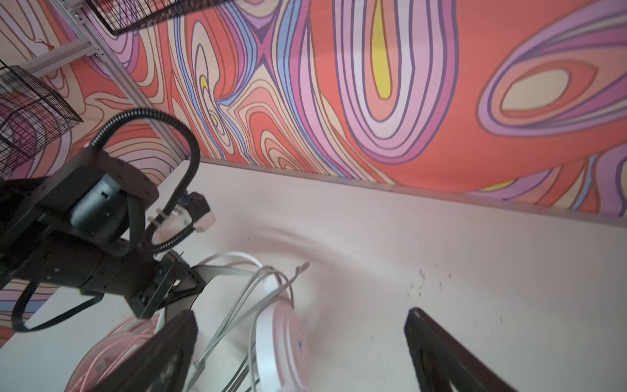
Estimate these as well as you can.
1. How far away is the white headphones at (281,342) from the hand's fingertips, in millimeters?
~154 mm.
